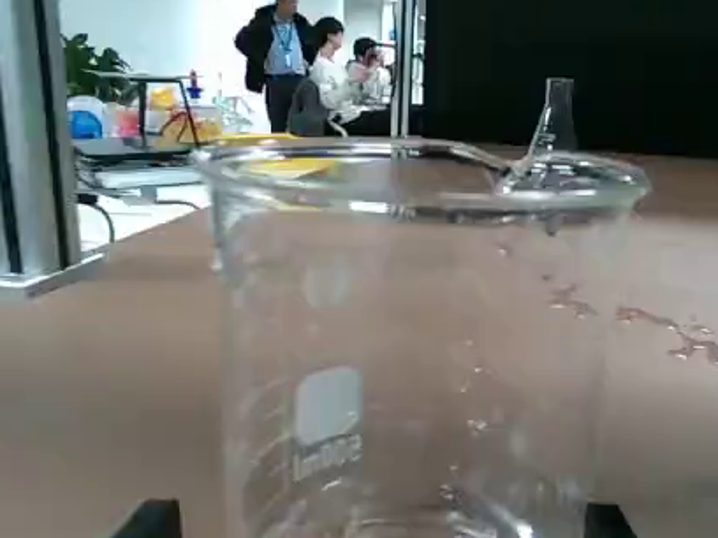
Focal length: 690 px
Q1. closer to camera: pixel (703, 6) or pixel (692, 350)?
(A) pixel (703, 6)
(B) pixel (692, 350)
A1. (B)

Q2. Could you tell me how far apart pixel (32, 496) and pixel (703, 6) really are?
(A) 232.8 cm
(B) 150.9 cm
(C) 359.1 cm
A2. (B)

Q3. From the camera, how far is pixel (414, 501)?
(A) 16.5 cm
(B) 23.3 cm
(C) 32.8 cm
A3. (A)

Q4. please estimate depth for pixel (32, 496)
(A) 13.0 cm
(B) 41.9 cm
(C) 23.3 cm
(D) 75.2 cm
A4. (C)

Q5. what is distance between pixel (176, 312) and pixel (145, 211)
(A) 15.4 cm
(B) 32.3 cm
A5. (B)

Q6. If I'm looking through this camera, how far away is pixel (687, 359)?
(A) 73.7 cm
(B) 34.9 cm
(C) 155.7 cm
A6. (B)

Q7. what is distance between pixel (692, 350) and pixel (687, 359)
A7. 1.4 cm

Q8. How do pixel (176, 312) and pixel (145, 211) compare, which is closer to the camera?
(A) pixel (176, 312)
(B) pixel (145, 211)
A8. (A)

